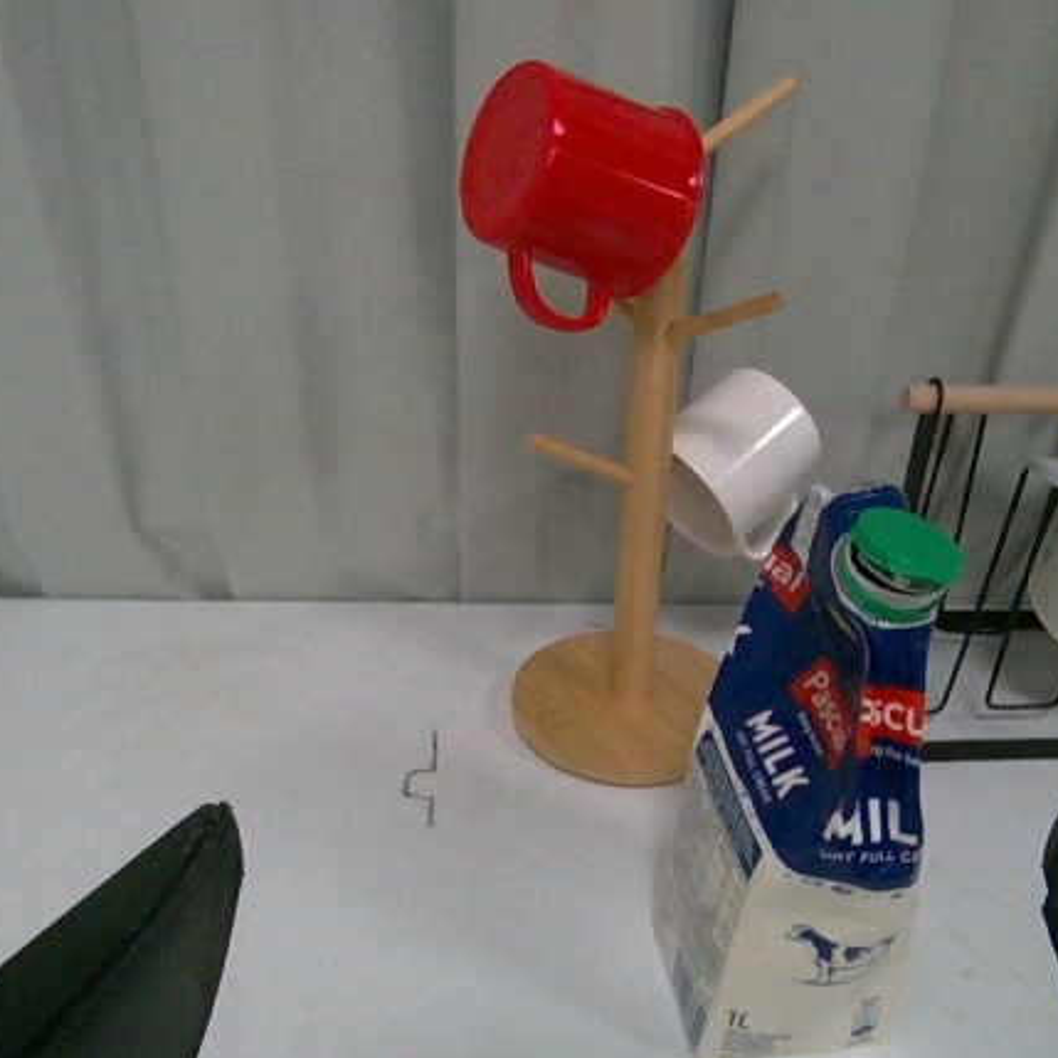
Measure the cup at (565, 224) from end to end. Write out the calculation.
Real size ≈ 8.4 cm
Opposite edges: (533, 317), (612, 91)
Apparent size = √((612 − 533)² + (317 − 91)²) = 239 px
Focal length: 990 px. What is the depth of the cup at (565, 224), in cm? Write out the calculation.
Depth = focal length × real size / apparent size = 990 × 8.4 / 239 = 34.8 cm
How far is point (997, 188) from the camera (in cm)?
48.9
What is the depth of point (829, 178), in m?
0.463
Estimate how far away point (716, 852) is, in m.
0.346
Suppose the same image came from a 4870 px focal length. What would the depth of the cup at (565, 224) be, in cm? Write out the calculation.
Depth = focal length × real size / apparent size = 4870 × 8.4 / 239 = 171.2 cm
